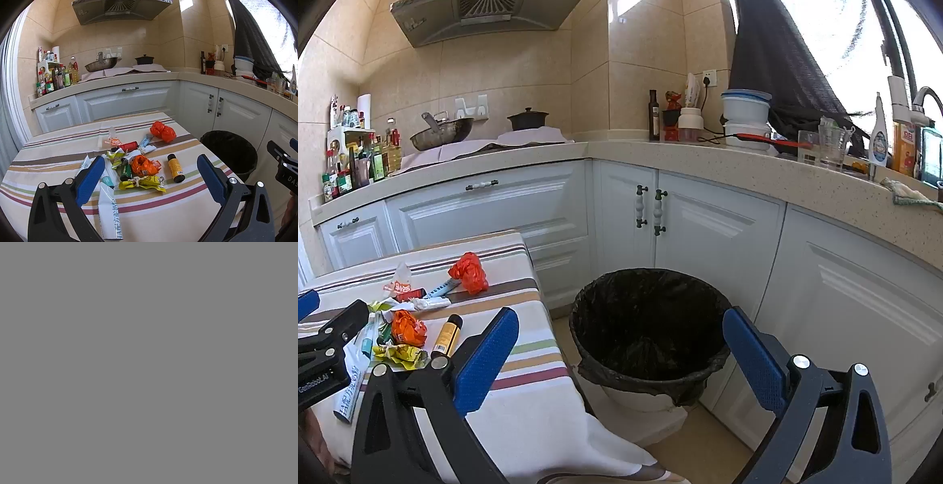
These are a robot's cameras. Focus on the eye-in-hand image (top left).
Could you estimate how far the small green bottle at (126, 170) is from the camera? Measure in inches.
8.4 in
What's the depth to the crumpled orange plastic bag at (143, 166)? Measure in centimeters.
21.2 cm
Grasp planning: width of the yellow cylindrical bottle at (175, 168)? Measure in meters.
0.023 m
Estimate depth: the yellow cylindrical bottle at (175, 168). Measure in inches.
8.4 in
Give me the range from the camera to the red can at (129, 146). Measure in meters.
0.289 m
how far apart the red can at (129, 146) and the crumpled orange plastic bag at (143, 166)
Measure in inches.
3.6 in
